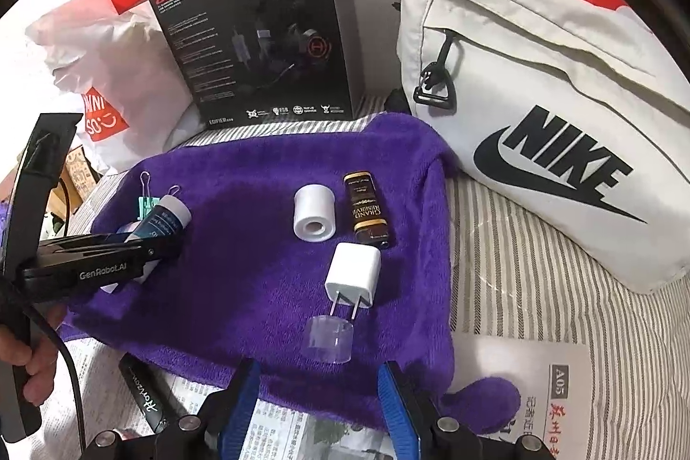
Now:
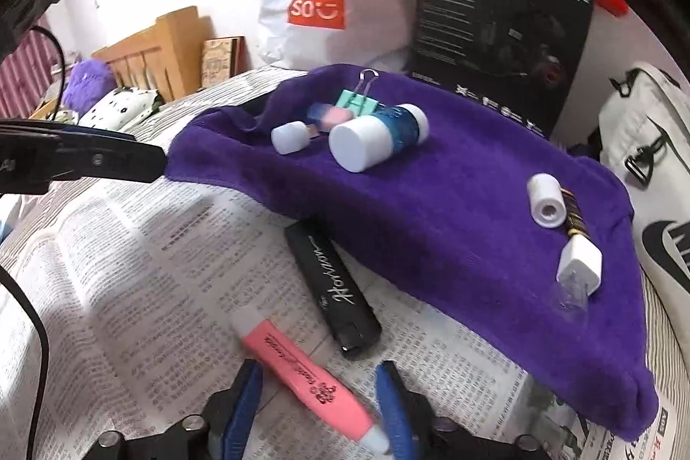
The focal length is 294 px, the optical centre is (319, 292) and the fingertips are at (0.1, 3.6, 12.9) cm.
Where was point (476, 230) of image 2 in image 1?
[237, 297]
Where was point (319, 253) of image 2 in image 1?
[135, 378]
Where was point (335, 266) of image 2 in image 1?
[144, 385]
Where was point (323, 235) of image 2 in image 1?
[137, 360]
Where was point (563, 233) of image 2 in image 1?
[343, 237]
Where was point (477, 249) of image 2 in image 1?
[233, 323]
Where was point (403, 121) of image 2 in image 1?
[159, 223]
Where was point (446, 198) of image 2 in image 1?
[212, 274]
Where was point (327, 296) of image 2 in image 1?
[144, 409]
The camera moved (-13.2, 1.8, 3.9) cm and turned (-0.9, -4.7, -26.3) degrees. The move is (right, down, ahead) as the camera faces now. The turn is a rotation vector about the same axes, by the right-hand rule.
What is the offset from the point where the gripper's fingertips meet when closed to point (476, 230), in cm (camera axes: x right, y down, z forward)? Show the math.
In image 1: (237, 297)
Lens distortion: too large to triangulate
Depth ≈ 16.4 cm
Right of the camera ≈ 10.0 cm
Down from the camera ≈ -3.9 cm
Offset = (right, down, depth) - fingertips = (10.0, -3.9, 16.4) - (0.1, 3.6, 12.9) = (9.9, -7.5, 3.5) cm
Between the fingers? no
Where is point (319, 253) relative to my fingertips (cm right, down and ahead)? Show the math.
In image 1: (135, 378)
Lens distortion: too large to triangulate
Depth ≈ 14.8 cm
Right of the camera = (x - centre x) × depth / focal length = (319 - 319) × 14.8 / 294 = 0.0 cm
Down from the camera = (y - centre y) × depth / focal length = (253 - 292) × 14.8 / 294 = -2.0 cm
Offset = (right, down, depth) - fingertips = (0.0, -2.0, 14.8) - (0.1, 3.6, 12.9) = (-0.1, -5.6, 1.9) cm
Between the fingers? no
